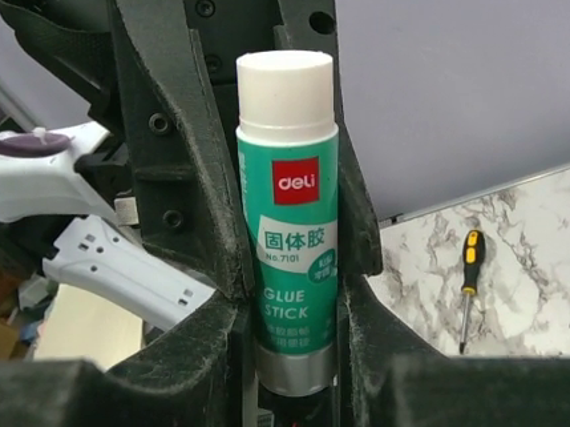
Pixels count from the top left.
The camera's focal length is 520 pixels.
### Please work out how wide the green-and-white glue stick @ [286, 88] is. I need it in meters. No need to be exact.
Approximately 0.02 m

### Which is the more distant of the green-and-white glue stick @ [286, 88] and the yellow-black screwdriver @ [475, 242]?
The yellow-black screwdriver

